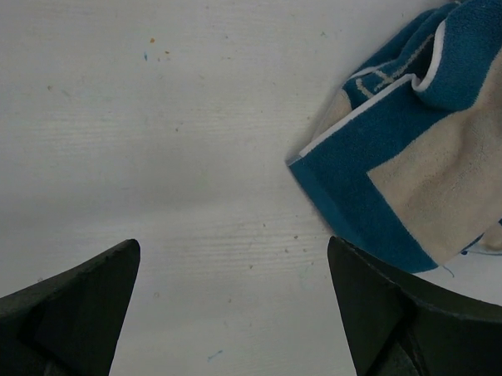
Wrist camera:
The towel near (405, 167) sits 7.6 inches from the gripper's fingertips.
